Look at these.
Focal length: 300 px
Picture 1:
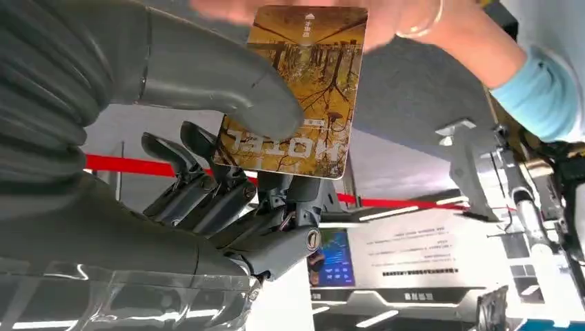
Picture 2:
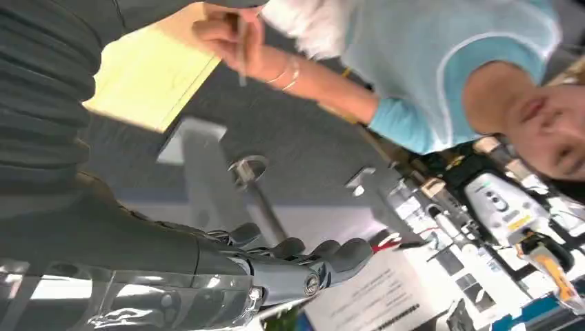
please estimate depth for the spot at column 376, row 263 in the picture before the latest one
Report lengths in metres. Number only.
7.66
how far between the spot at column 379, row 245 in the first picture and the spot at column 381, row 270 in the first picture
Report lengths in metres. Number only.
0.62
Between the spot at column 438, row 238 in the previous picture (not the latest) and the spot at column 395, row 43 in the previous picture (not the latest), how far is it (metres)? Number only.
6.16
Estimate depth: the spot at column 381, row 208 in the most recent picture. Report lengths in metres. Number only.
3.20
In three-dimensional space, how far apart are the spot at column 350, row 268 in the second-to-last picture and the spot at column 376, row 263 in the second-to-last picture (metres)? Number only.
0.76
